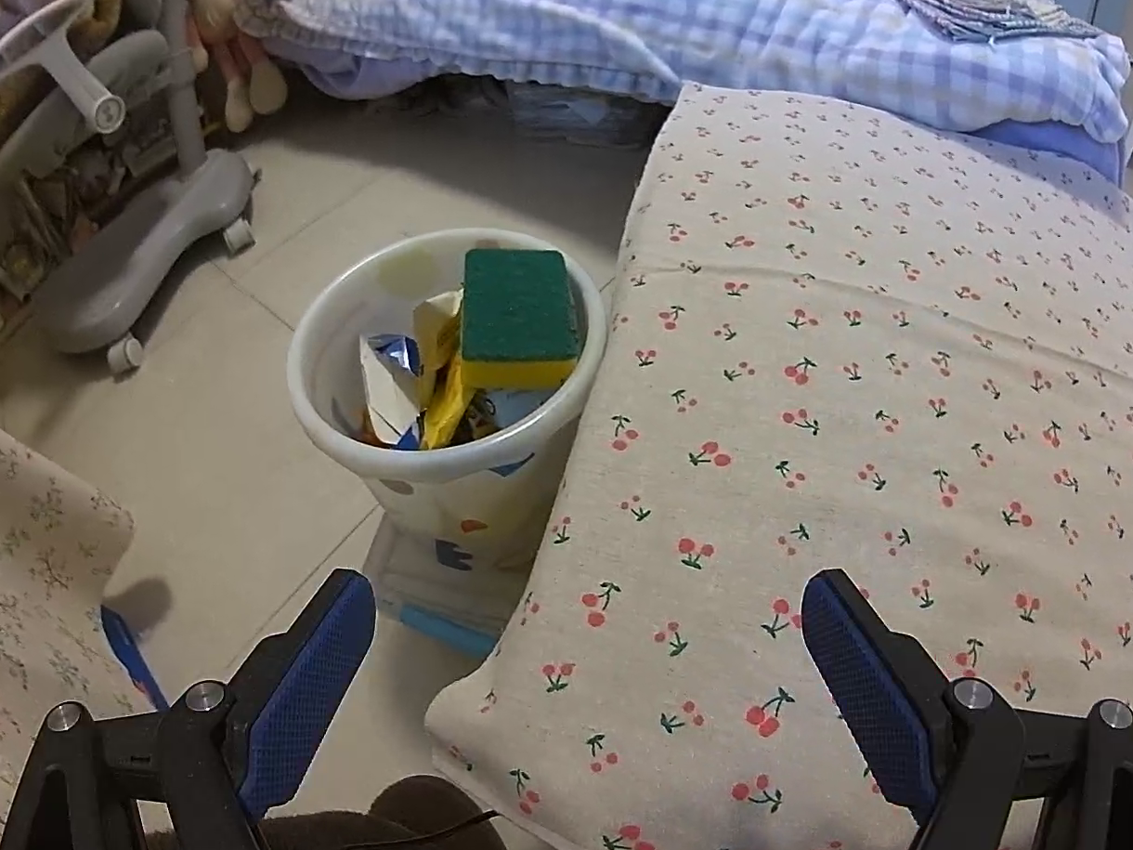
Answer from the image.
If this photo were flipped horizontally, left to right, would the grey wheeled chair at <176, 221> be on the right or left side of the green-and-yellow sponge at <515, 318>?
right
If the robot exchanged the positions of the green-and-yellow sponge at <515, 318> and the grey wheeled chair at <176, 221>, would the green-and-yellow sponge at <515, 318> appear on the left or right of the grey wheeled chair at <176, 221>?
left
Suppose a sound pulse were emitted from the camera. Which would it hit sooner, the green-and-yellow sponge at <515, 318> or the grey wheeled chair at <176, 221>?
the green-and-yellow sponge
